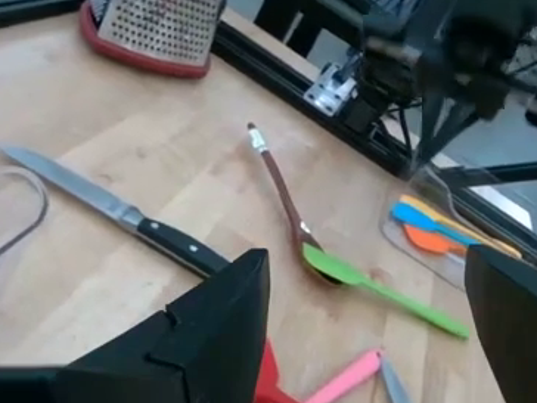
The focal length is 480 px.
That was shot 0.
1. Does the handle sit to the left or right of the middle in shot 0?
left
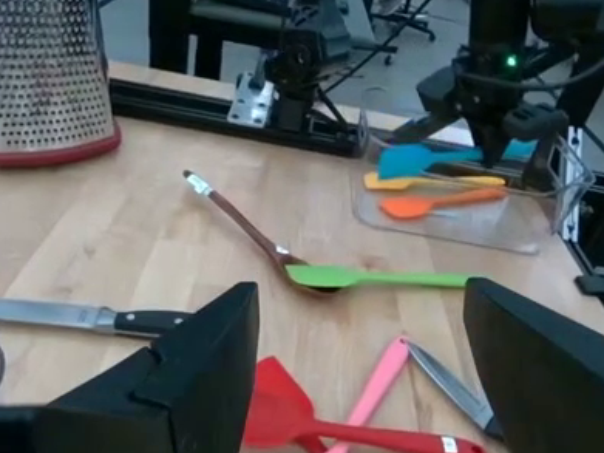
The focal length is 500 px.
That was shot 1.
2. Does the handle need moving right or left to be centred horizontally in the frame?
left
